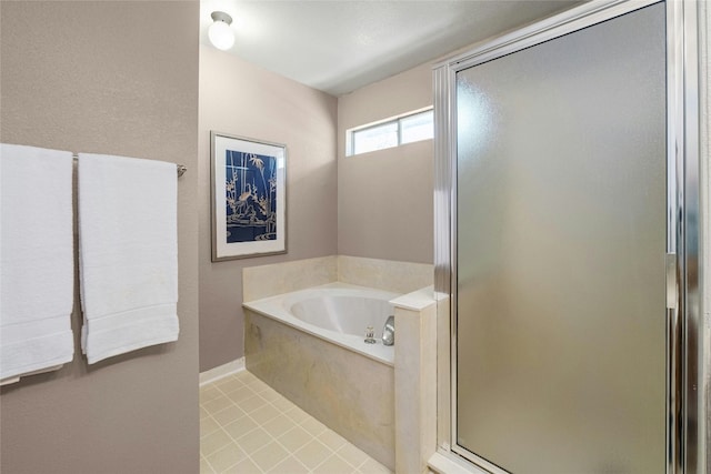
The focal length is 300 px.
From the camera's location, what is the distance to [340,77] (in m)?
2.85

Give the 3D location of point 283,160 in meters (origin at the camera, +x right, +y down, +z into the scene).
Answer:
(-0.69, -0.73, 2.83)

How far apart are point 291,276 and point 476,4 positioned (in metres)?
2.57

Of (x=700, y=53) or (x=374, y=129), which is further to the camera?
(x=374, y=129)

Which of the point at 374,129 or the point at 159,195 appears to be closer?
the point at 159,195

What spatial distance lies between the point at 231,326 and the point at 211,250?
681mm

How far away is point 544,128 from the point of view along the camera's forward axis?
1185mm

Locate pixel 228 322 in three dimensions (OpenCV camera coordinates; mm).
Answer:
(-1074, 722, 2498)

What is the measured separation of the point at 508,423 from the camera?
1.33 metres

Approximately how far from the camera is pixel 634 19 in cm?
100

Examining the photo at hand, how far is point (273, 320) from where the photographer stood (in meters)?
2.29

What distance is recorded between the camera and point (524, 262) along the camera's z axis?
125 centimetres

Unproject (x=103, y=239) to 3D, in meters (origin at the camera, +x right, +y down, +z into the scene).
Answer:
(-0.78, 0.01, 0.91)

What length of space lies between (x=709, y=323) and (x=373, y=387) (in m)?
1.35

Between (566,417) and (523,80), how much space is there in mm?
1381

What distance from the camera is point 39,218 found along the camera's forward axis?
31.8 inches

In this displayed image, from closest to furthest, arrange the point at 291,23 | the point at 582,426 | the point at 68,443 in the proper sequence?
the point at 68,443
the point at 582,426
the point at 291,23

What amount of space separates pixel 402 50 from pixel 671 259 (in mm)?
2222

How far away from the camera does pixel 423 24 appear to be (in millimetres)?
2076

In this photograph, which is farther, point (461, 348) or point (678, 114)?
point (461, 348)

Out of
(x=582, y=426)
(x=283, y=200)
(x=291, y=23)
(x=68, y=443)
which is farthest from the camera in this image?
(x=283, y=200)

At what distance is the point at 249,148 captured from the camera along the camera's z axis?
258 cm

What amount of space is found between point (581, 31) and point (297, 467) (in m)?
2.33
